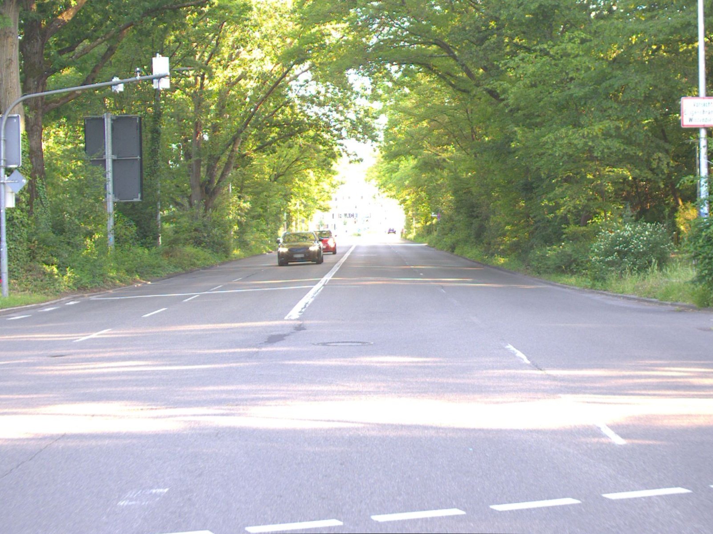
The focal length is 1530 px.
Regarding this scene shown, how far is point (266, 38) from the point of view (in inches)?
3015

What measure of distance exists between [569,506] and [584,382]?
21.6 feet

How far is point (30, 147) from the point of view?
121 feet

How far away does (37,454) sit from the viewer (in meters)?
11.1

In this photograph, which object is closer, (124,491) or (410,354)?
(124,491)

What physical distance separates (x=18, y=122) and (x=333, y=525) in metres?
30.3

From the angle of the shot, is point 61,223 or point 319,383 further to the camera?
point 61,223

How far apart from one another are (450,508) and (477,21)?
44.1m

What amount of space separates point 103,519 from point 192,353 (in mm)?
10849

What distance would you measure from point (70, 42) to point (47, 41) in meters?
5.22

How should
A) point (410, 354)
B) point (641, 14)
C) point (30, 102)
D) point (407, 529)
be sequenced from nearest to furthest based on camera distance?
1. point (407, 529)
2. point (410, 354)
3. point (30, 102)
4. point (641, 14)

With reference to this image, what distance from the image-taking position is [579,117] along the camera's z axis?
1673 inches

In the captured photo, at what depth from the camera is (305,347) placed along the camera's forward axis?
1921 centimetres

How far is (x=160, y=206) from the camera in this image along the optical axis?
60878 millimetres

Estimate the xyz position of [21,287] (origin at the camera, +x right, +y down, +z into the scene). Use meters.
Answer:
(-8.06, 0.49, 36.81)

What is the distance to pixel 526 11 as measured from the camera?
46141 mm

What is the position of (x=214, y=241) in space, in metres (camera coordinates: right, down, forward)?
(-7.27, -1.31, 78.34)

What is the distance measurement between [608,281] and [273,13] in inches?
1711

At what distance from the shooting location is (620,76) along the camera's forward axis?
41963 mm

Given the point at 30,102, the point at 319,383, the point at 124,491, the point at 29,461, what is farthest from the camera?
the point at 30,102

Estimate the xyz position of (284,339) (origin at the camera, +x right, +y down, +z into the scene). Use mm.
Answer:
(-975, 983, 20889)

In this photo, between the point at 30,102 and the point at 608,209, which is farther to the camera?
the point at 608,209

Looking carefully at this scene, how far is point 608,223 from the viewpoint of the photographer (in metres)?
42.3
